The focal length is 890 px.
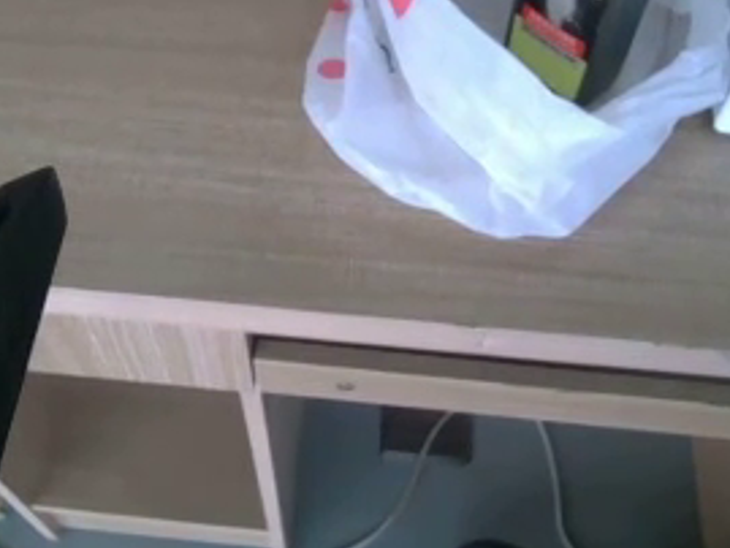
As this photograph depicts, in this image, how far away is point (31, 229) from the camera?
114mm

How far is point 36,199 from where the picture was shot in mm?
117

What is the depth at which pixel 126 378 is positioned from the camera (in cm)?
54.6

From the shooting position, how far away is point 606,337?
1.391ft

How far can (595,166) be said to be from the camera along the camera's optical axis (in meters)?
0.42

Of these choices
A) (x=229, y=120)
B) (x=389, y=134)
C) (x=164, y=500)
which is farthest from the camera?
(x=164, y=500)

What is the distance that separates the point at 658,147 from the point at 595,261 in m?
0.07

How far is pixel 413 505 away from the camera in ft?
3.51

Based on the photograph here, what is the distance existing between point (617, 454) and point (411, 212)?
0.76m

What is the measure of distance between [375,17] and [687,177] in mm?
182

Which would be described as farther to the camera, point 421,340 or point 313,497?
point 313,497

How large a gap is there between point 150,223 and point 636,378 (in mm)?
270

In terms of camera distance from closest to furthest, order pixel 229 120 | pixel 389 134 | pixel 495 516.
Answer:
pixel 389 134 → pixel 229 120 → pixel 495 516

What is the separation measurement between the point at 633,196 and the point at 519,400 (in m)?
0.13

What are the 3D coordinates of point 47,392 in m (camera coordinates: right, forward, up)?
(-0.349, 0.983, -0.129)

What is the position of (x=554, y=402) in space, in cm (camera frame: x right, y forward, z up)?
(10.6, 52.6, -7.3)

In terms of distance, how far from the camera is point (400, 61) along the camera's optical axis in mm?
428

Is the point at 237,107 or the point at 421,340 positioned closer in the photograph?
the point at 421,340

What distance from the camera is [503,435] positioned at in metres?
1.13

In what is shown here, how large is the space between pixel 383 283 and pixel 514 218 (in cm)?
6.8

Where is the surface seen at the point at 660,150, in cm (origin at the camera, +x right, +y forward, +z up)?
(15.6, 48.8, 6.6)

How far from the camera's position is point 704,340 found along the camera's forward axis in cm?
42.8

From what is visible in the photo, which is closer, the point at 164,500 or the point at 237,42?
the point at 237,42
